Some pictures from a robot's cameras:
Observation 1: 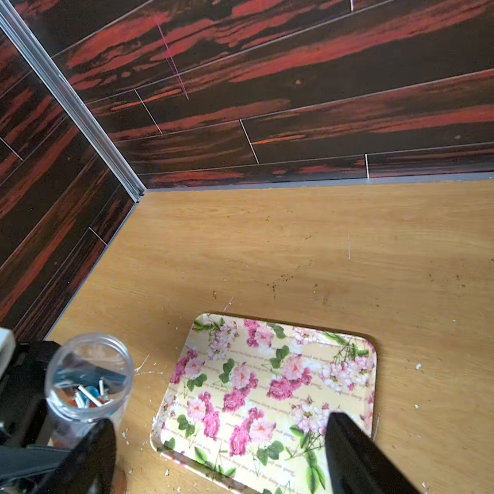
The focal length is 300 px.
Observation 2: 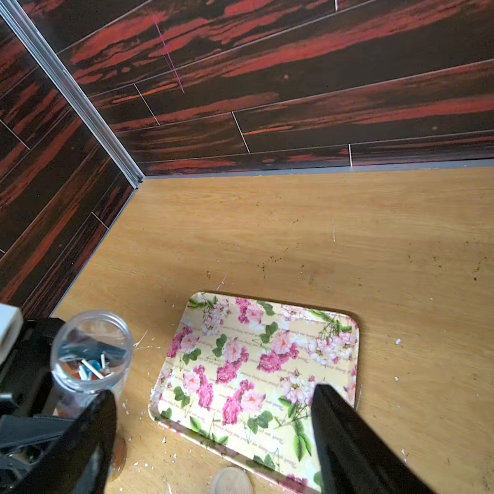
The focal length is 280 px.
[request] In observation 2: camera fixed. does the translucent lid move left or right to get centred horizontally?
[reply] Right.
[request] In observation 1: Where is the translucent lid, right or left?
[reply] Left.
